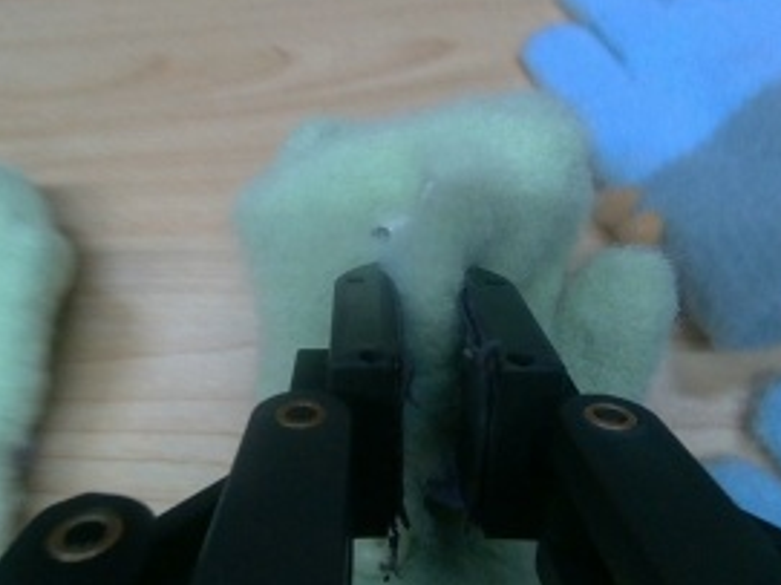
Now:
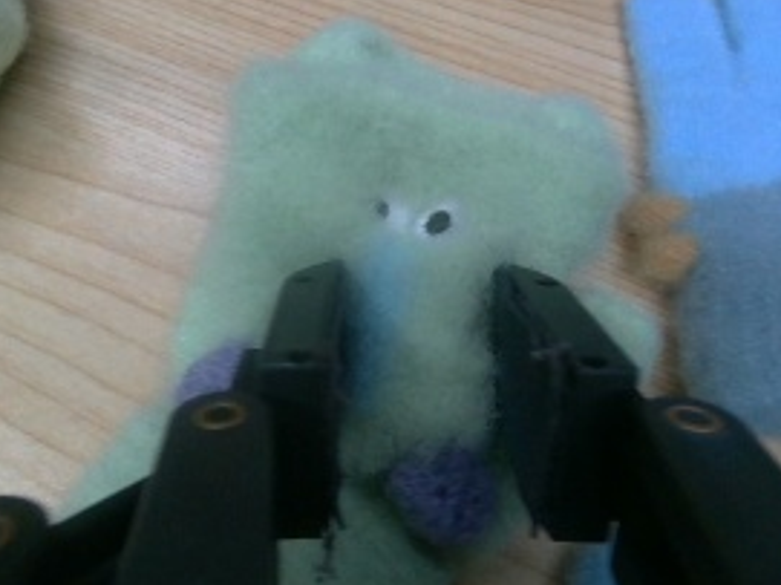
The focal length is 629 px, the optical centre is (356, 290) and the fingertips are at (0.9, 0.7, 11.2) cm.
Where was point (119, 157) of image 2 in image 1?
[175, 324]
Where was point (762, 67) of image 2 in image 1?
[648, 65]
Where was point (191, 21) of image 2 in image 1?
[192, 198]
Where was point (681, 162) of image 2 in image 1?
[619, 159]
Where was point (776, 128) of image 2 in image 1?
[679, 104]
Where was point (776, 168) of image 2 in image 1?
[694, 134]
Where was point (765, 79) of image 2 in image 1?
[654, 72]
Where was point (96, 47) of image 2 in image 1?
[126, 246]
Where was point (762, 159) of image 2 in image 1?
[680, 132]
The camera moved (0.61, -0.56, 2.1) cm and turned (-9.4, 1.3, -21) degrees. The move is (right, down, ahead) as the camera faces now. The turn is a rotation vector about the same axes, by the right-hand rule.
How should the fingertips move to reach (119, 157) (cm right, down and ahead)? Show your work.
Match in image 1: (175, 324)
Lens distortion: small
With the camera's turn undone = (175, 324) rotated by (9.4, -1.3, 21) degrees = (176, 151)
Shift in x = 176 - 119 = 57 px
Pixels from centre = 176 - 356 = -180 px
Depth = (focal length × move right - pixels from centre × move ahead) / shift = (629 × 0.61 - (-180) × 2.1) / 57 = (383.69 - (-378)) / 57 = 761.69 / 57 = 13.4 cm
Right of the camera = (x - centre x) × depth / focal length = (119 - 356) × 13.4 / 629 = -5.0 cm
Down from the camera = (y - centre y) × depth / focal length = (157 - 290) × 13.4 / 629 = -2.8 cm
Offset = (right, down, depth) - fingertips = (-5.0, -2.8, 13.4) - (0.9, 0.7, 11.2) = (-5.9, -3.5, 2.2) cm
Between the fingers? no
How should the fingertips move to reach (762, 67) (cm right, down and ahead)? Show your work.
Match in image 1: (648, 65)
Lens distortion: small
With the camera's turn undone = (648, 65) rotated by (9.4, -1.3, 21) degrees = (731, 74)
Shift in x = 731 - 762 = -31 px
Pixels from centre = 731 - 356 = 375 px
Depth = (focal length × move right - pixels from centre × move ahead) / shift = (629 × 0.61 - 375 × 2.1) / (-31) = (383.69 - 787.5) / (-31) = -403.81 / (-31) = 13.0 cm
Right of the camera = (x - centre x) × depth / focal length = (762 - 356) × 13.0 / 629 = 8.4 cm
Down from the camera = (y - centre y) × depth / focal length = (67 - 290) × 13.0 / 629 = -4.6 cm
Offset = (right, down, depth) - fingertips = (8.4, -4.6, 13.0) - (0.9, 0.7, 11.2) = (7.5, -5.3, 1.8) cm
Between the fingers? no
